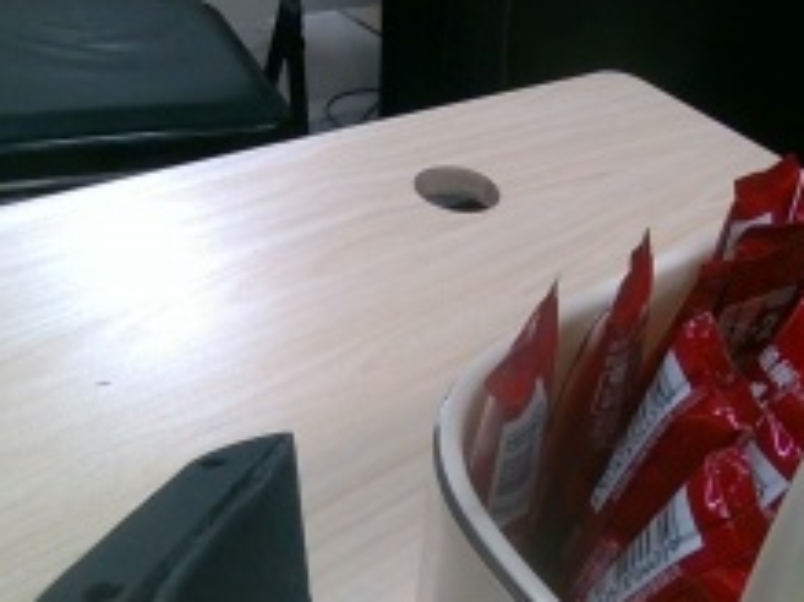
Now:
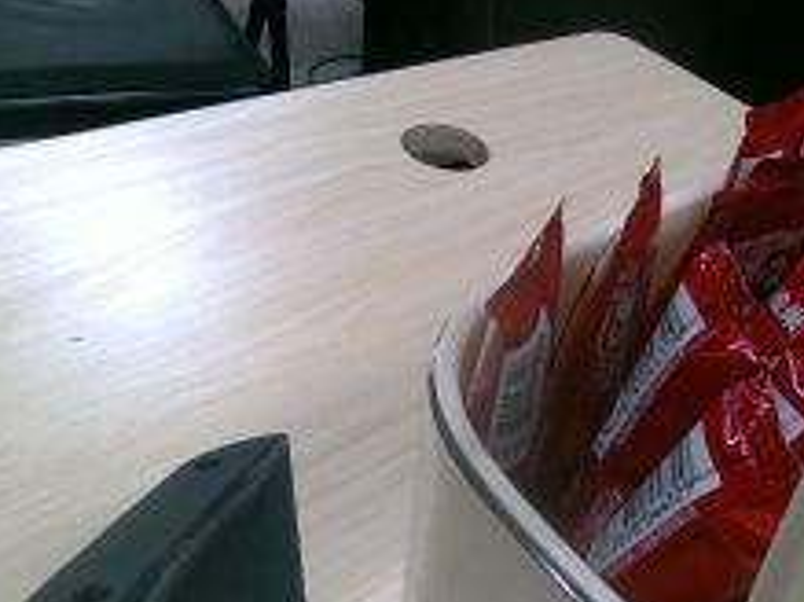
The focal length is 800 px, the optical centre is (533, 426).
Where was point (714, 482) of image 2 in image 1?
[696, 543]
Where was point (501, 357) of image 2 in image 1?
[500, 427]
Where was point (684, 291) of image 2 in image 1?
[673, 358]
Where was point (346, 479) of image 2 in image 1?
[360, 518]
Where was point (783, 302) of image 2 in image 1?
[773, 359]
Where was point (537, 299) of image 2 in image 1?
[533, 372]
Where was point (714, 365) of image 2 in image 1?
[699, 428]
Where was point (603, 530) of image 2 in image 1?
[600, 580]
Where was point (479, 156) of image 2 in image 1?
[490, 196]
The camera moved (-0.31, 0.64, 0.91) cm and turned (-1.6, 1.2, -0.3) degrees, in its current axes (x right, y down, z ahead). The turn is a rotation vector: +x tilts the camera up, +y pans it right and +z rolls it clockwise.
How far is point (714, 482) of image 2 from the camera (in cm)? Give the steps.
Same point in image 1: (696, 543)
Lens distortion: small
Without the rotation = (696, 543) rotated by (1.6, -1.2, 0.3) degrees = (678, 521)
Shift in y = 521 - 482 = 39 px
Pixels from centre = 521 - 426 = 95 px
Depth = (focal length * move down - pixels from centre * move ahead) / shift = (800 * 0.64 - 95 * 0.91) / 39 = (512 - 86.45) / 39 = 425.55 / 39 = 10.9 cm
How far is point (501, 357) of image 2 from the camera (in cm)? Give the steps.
Same point in image 1: (500, 427)
Lens distortion: small
Without the rotation = (500, 427) rotated by (1.6, -1.2, 0.3) degrees = (483, 404)
Shift in y = 404 - 357 = 47 px
Pixels from centre = 404 - 426 = -22 px
Depth = (focal length * move down - pixels from centre * move ahead) / shift = (800 * 0.64 - (-22) * 0.91) / 47 = (512 - (-20.02)) / 47 = 532.02 / 47 = 11.3 cm
